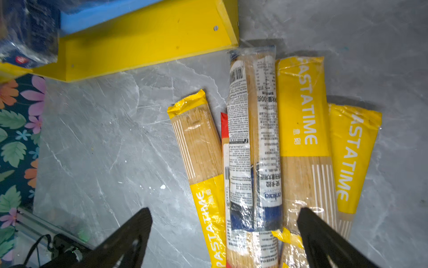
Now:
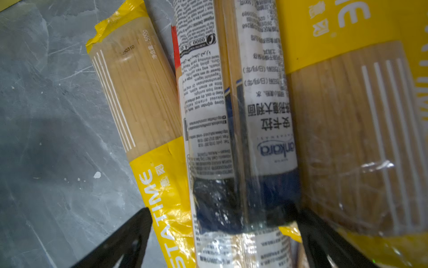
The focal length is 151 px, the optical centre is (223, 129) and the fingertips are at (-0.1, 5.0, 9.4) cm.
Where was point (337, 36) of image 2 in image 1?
[303, 147]
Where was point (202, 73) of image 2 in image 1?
[240, 155]
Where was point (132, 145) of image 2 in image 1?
[193, 176]
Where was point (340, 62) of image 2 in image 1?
[304, 160]
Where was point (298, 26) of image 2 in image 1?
[287, 136]
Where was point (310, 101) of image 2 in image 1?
[290, 173]
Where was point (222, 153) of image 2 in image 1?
[247, 194]
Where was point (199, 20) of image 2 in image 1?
[241, 130]
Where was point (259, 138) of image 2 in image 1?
[264, 190]
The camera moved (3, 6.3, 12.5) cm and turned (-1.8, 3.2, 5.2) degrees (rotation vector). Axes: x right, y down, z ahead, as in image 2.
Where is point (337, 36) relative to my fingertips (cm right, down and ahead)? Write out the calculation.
In image 1: (303, 147)
Lens distortion: small
Without the rotation = (303, 147) rotated by (1.8, -3.2, -5.2) degrees = (293, 135)
Shift in y = 135 - 36 = 99 px
Pixels from centre = 135 - 129 = 6 px
Depth = (focal length * move down - pixels from centre * move ahead) / shift = (151 * 6.3 - 6 * 12.5) / 99 = (951.3 - 75) / 99 = 876.3 / 99 = 8.9 cm
Right of the camera ~ 6.7 cm
Down from the camera ~ -5.1 cm
From the fingertips = (right, down, depth) - fingertips = (6.7, -5.1, 8.9) - (-0.1, 5.0, 9.4) = (6.8, -10.1, -0.5) cm
Between the fingers? no
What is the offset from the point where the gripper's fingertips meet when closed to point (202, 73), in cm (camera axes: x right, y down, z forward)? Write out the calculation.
In image 1: (240, 155)
Lens distortion: small, but non-square pixels can throw off triangulation
Estimated depth ~ 10.2 cm
Right of the camera ~ -1.5 cm
Down from the camera ~ -3.5 cm
From the fingertips = (right, down, depth) - fingertips = (-1.5, -3.5, 10.2) - (-0.1, 5.0, 9.4) = (-1.4, -8.5, 0.8) cm
Between the fingers? no
